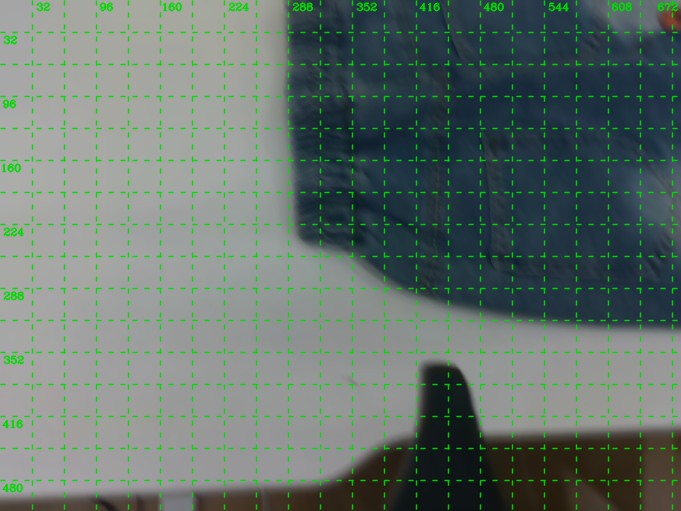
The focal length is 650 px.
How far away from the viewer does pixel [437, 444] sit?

97 millimeters

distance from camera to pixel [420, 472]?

91 millimeters

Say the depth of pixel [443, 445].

97 millimeters

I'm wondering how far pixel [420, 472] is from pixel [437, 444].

7 millimeters

